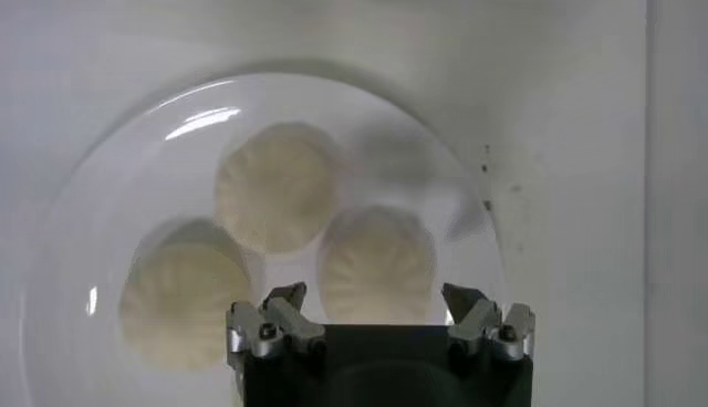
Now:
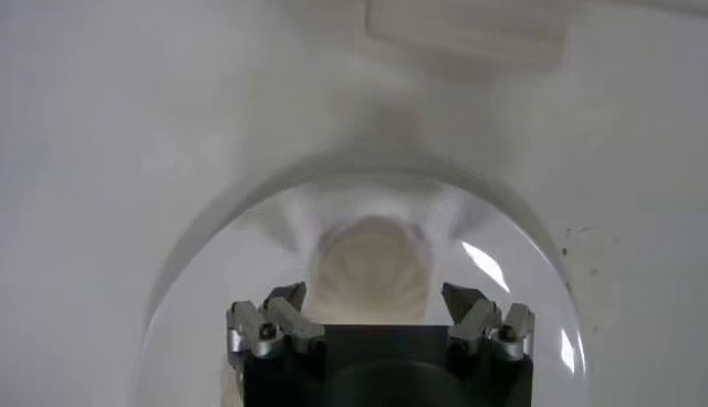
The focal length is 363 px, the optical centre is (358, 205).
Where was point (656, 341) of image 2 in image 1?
[583, 261]
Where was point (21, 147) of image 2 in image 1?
out of view
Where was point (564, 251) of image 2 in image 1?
[484, 168]
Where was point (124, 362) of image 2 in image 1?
[21, 276]
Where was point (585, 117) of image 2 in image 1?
[498, 36]
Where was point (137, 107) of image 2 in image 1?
[38, 19]
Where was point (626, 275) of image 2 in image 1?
[549, 194]
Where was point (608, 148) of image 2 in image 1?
[524, 66]
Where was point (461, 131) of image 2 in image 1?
[372, 47]
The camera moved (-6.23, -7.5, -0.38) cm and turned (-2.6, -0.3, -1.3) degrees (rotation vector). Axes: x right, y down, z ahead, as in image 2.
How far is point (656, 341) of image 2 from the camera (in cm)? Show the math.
Same point in image 1: (583, 261)
Lens distortion: small
Corrected for the turn = (583, 261) rotated by (2.6, 0.3, 1.3) degrees = (583, 249)
Parallax in y = 249 − 341 = -92 px
Pixels from centre = 249 − 205 = 44 px
Depth = (focal length × move down − pixels from centre × move ahead) / parallax = (363 × (-7.5) − 44 × (-0.38)) / (-92) = (-2722.5 − (-16.72)) / (-92) = -2705.78 / (-92) = 29.4 cm
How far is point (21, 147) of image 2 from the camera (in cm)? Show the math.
Same point in image 1: out of view, so can't triangulate
Depth ≈ 23.2 cm
